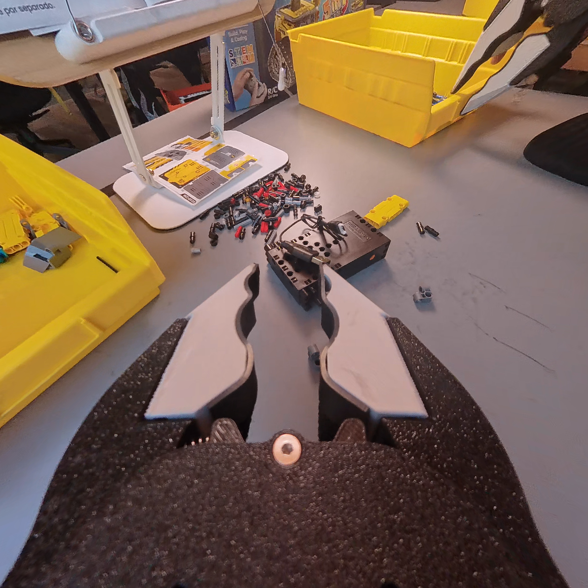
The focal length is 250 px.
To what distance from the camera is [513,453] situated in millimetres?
156

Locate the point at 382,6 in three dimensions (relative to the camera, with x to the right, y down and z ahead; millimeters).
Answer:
(264, -860, 738)

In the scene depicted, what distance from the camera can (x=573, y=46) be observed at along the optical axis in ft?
0.816

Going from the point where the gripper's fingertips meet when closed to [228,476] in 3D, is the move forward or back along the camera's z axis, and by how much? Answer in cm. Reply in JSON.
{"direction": "back", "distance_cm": 10.5}

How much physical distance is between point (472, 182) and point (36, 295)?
0.515 metres

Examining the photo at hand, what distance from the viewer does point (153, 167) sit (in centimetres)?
36.7

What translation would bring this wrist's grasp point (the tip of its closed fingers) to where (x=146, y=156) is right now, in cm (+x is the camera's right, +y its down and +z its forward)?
(-24.3, -21.2, 25.3)

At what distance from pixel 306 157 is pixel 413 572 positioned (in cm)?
42.2

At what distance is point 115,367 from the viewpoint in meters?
0.206

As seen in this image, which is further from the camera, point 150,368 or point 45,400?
point 45,400

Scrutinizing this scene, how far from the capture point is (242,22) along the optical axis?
10.84 inches

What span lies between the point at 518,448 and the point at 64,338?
0.311 meters

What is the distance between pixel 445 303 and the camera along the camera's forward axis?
221mm

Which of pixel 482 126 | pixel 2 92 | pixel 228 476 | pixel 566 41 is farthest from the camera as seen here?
pixel 2 92

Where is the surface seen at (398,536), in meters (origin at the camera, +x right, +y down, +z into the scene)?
(0.017, 0.040, 0.041)

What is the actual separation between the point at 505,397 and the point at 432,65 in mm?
360

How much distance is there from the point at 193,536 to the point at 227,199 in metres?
0.338

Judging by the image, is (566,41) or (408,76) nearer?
(566,41)

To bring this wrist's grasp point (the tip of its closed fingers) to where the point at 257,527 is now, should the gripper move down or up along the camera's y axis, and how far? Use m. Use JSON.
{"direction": "down", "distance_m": 0.054}

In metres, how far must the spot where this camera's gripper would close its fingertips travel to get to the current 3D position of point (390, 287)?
0.122

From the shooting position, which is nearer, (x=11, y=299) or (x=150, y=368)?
(x=150, y=368)

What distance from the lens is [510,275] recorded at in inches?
9.15

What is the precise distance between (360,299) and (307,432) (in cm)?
11.4

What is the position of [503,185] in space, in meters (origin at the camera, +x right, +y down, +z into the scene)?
(0.262, -0.136, 0.310)

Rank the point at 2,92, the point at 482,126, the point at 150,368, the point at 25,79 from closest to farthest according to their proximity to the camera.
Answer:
the point at 150,368, the point at 25,79, the point at 482,126, the point at 2,92

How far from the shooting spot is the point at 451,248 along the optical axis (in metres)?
0.257

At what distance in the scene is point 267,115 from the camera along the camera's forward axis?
474 mm
